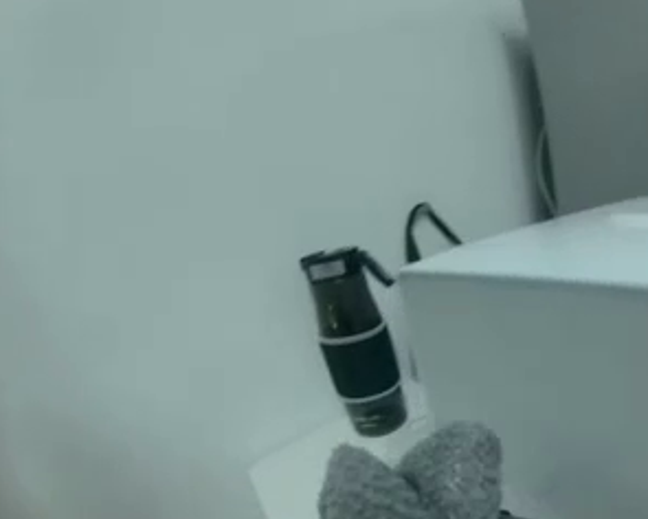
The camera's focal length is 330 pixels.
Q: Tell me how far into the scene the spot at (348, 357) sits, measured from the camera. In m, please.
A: 0.390 m from the camera.
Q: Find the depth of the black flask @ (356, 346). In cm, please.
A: About 38.8 cm.
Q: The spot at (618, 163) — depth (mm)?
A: The depth is 445 mm.
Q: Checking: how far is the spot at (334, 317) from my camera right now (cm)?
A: Estimated at 40.1 cm.
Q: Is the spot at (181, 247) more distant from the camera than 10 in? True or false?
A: true
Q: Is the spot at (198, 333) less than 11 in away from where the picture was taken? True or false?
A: false
